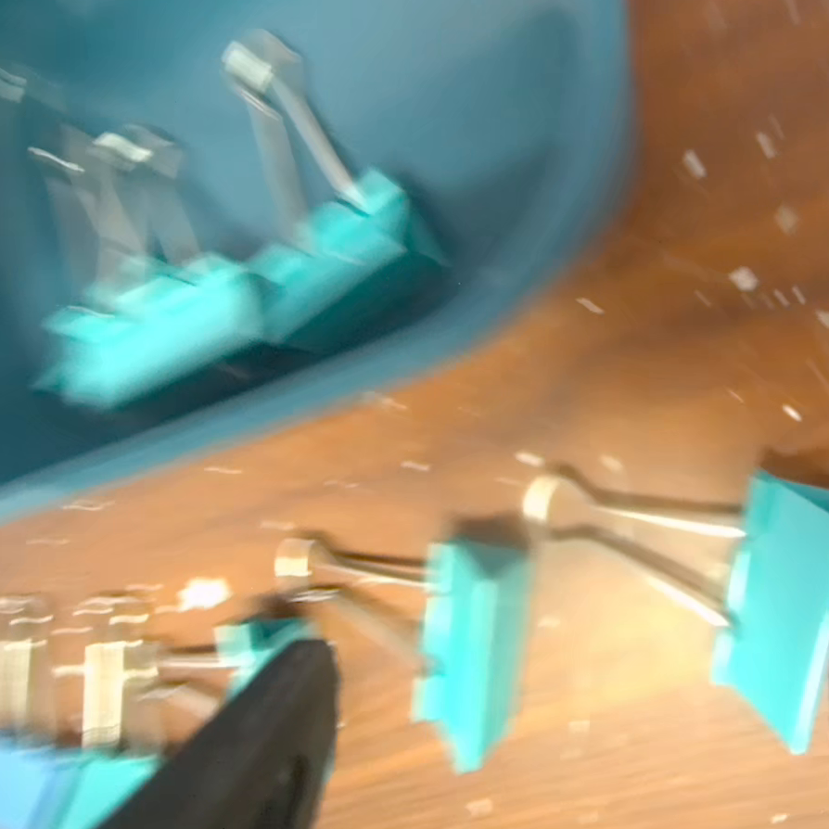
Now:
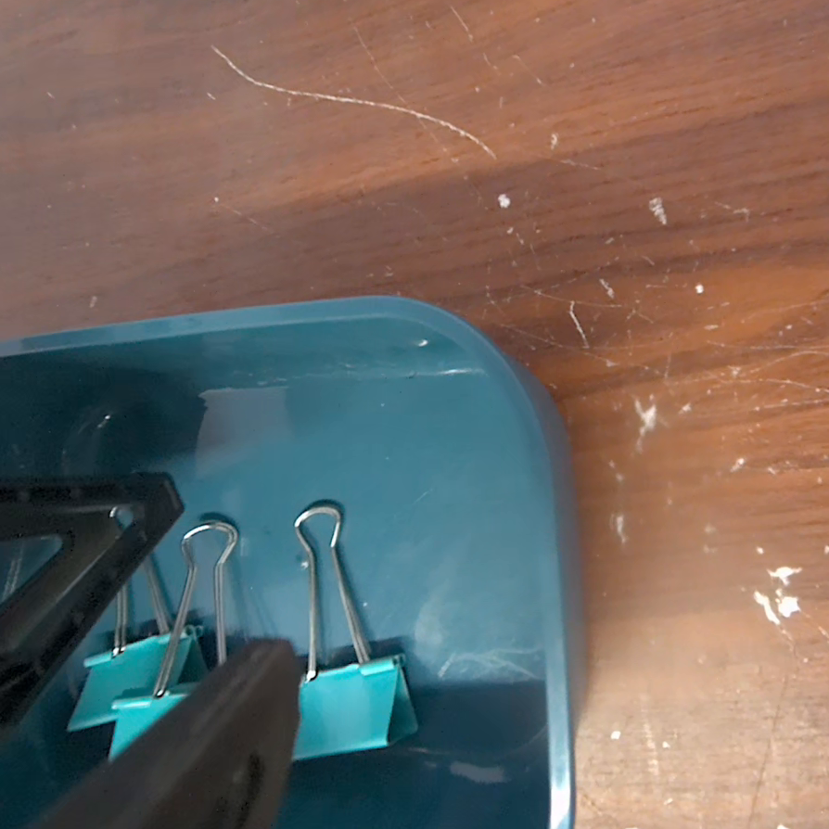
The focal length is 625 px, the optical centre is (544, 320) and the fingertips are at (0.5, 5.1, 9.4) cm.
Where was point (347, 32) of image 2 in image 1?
out of view
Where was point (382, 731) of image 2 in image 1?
[390, 240]
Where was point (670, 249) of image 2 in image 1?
out of view
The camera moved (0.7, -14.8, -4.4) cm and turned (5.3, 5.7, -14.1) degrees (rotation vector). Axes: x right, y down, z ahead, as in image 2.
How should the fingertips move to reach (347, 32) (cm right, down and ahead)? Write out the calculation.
Same point in image 1: out of view, so can't triangulate
Depth ≈ 25.9 cm
Right of the camera ≈ -8.2 cm
Down from the camera ≈ -11.2 cm
From the fingertips = (right, down, depth) − fingertips = (-8.2, -11.2, 25.9) − (0.5, 5.1, 9.4) = (-8.7, -16.3, 16.5) cm
Between the fingers? no
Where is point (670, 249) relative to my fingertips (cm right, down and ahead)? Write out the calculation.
Same point in image 1: out of view, so can't triangulate
Depth ≈ 21.9 cm
Right of the camera ≈ 4.4 cm
Down from the camera ≈ -2.3 cm
From the fingertips = (right, down, depth) − fingertips = (4.4, -2.3, 21.9) − (0.5, 5.1, 9.4) = (3.9, -7.4, 12.5) cm
Between the fingers? no
